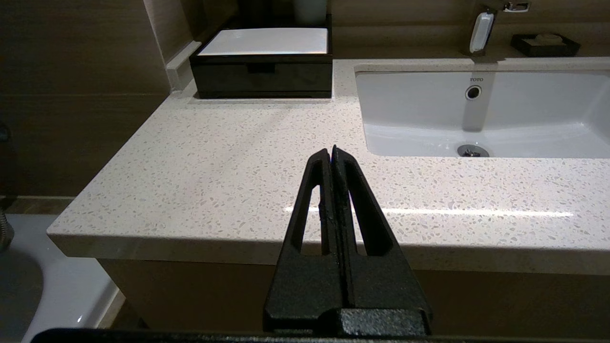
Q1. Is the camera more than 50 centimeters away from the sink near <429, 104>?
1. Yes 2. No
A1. 1

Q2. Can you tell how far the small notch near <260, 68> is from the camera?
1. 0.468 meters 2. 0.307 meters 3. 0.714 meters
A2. 1

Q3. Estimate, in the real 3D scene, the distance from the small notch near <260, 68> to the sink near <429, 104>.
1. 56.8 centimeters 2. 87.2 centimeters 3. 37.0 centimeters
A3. 3

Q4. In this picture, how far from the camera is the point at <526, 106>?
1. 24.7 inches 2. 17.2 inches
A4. 1

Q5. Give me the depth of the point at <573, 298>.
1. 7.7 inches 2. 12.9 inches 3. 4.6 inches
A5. 2

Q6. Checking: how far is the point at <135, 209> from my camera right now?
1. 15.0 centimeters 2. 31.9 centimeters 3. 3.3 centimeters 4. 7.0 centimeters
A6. 2

